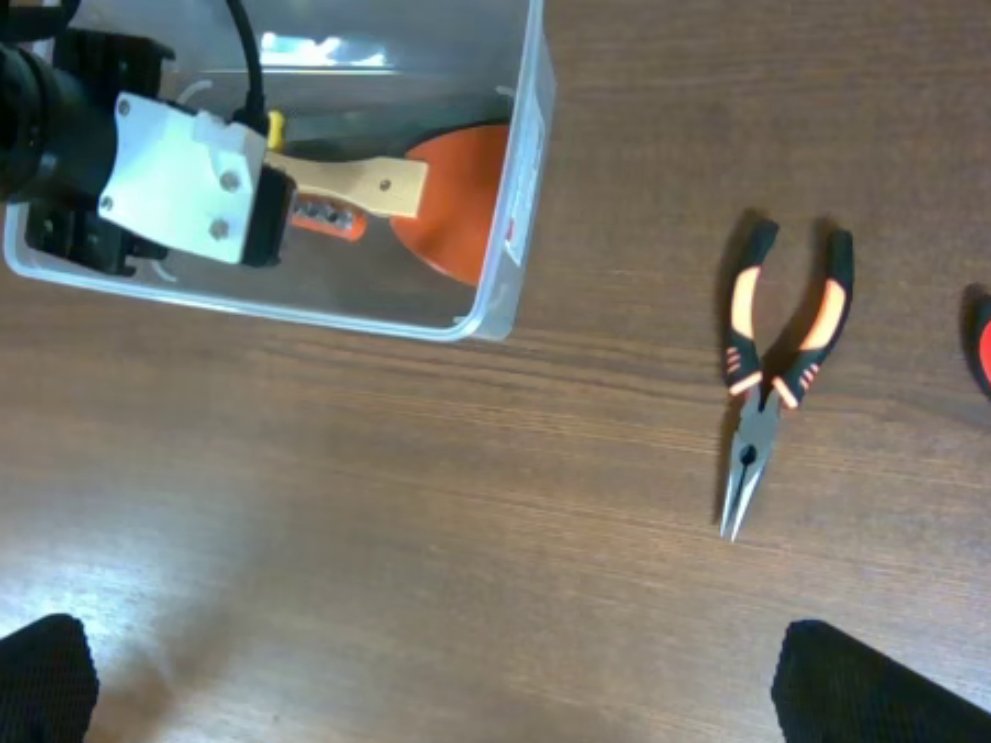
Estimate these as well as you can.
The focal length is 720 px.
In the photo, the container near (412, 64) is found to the left of the gripper.
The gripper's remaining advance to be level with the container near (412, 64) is 0.433 metres.
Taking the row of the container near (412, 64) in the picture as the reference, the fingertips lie below it.
